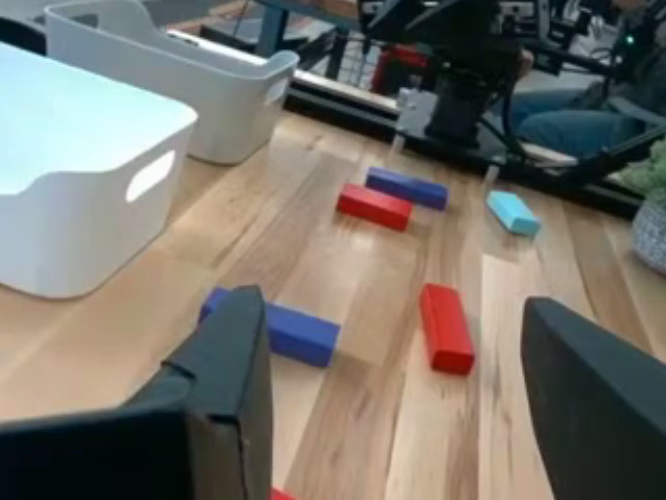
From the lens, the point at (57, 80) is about 45.6 cm away.
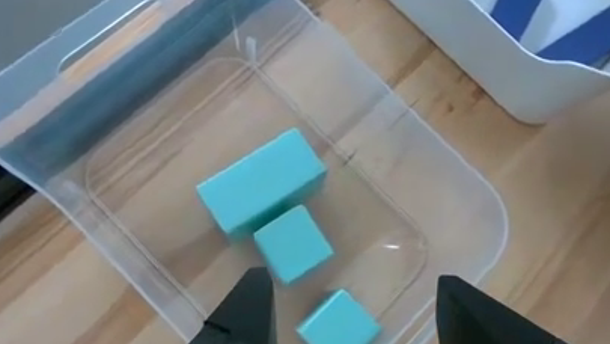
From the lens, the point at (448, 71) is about 31.2 cm away.
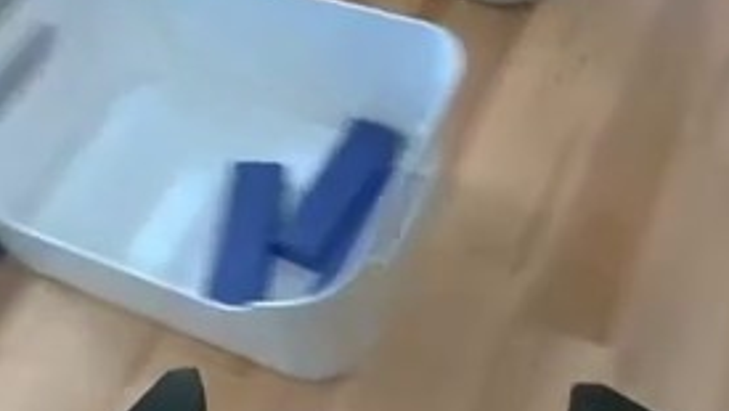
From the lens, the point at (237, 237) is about 37.6 cm away.
